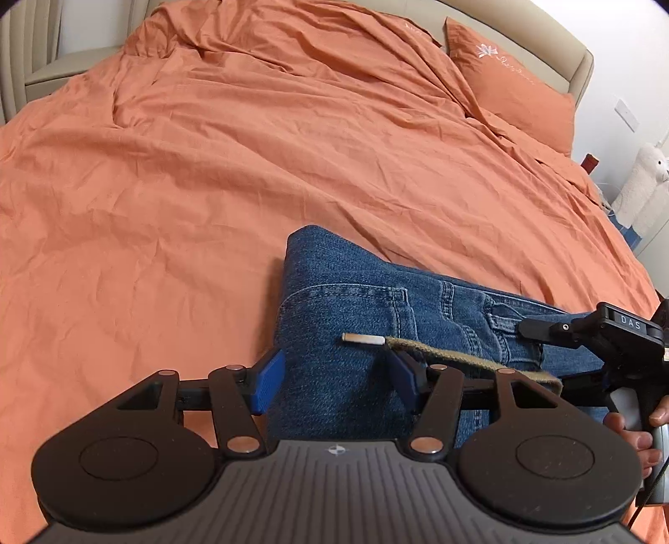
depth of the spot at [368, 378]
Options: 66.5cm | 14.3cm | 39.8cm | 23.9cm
14.3cm
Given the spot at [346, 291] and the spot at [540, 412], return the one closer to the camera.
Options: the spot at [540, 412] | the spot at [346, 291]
the spot at [540, 412]
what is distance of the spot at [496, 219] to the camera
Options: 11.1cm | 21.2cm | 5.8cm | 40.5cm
40.5cm
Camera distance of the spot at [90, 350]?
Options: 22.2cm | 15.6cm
15.6cm
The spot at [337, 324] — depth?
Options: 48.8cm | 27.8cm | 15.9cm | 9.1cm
15.9cm
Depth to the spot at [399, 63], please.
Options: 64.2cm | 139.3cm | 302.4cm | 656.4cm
64.2cm
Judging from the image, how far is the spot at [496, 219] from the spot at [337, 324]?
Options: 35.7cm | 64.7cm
35.7cm
